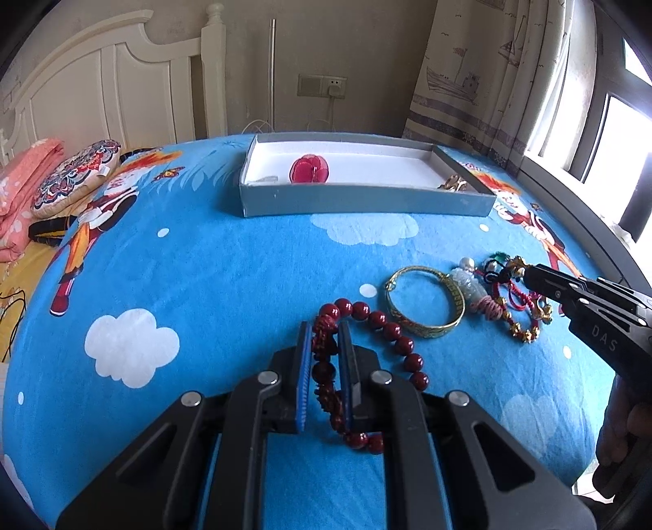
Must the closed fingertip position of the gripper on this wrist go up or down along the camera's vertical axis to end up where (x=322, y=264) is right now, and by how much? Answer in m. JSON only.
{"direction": "up", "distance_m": 0.038}

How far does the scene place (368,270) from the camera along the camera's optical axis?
18.8 centimetres

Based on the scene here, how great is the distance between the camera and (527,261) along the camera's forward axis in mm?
217

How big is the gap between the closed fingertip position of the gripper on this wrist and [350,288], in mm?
52

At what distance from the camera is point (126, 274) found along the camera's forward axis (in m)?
0.16

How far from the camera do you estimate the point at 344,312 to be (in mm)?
147

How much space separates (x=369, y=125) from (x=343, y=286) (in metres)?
0.92

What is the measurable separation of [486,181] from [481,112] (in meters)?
0.36

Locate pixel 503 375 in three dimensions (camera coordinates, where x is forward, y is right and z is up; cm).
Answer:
(12.9, 12.2, -7.3)

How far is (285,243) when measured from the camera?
0.20m

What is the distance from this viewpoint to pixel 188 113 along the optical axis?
0.68m

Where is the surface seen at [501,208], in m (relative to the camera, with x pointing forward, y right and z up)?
(0.296, 0.260, 0.088)

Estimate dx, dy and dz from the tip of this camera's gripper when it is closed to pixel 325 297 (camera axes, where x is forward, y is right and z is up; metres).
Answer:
(0.038, 0.001, 0.015)

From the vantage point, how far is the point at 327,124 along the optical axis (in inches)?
33.52

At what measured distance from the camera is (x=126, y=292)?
0.15 meters

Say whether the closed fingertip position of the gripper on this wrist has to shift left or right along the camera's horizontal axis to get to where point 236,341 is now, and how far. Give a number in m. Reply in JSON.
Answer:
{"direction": "left", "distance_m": 0.052}

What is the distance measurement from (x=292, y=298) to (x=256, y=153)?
239 millimetres

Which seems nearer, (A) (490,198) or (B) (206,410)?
(B) (206,410)

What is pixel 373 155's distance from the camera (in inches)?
14.12

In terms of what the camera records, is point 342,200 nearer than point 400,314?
No

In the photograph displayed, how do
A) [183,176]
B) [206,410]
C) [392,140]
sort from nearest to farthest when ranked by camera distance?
[206,410], [183,176], [392,140]

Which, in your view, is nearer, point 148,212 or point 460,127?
point 148,212

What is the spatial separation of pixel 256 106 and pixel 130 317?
88.9cm

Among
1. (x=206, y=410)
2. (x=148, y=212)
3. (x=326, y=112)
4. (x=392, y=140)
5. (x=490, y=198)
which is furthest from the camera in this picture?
(x=326, y=112)

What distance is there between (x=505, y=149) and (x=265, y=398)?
0.66 meters

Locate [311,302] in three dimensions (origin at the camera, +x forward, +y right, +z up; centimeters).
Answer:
(16.4, -0.9, -2.2)

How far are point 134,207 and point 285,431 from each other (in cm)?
30.0
